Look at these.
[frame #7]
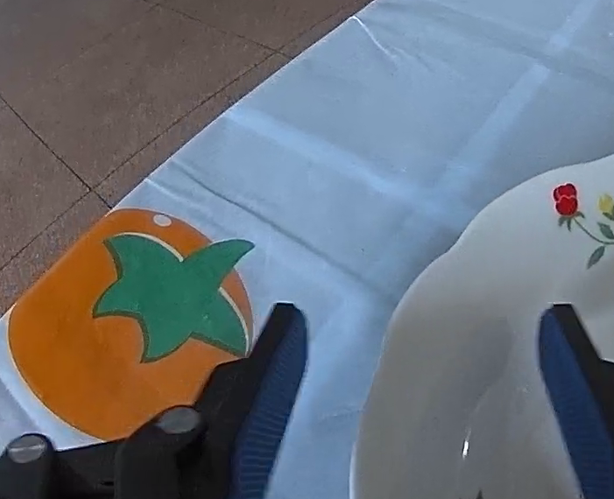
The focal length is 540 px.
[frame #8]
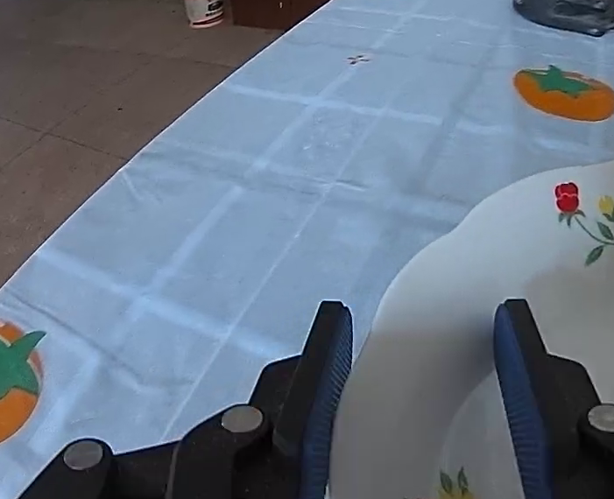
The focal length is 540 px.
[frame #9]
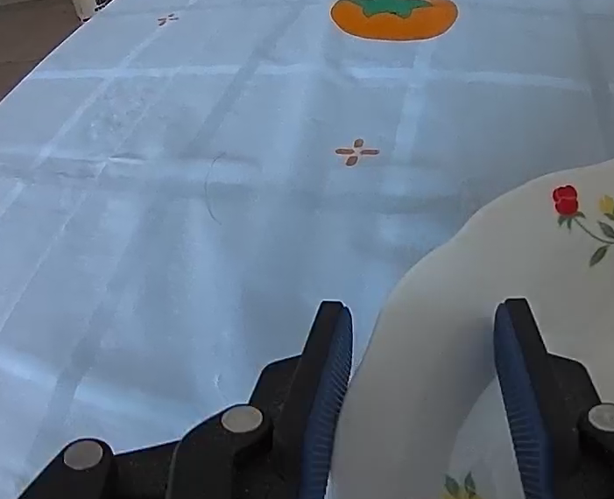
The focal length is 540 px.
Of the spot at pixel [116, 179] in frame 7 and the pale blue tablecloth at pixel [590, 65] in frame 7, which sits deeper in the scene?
The spot at pixel [116, 179] in frame 7

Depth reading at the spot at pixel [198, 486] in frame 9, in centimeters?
About 7.0 cm

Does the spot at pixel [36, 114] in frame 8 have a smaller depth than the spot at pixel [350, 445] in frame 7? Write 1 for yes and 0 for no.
0

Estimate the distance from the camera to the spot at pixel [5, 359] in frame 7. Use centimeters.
About 15.5 cm

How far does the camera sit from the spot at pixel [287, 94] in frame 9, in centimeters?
About 28.9 cm

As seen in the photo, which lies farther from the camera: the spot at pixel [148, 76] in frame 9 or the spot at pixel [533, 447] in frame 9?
The spot at pixel [148, 76] in frame 9

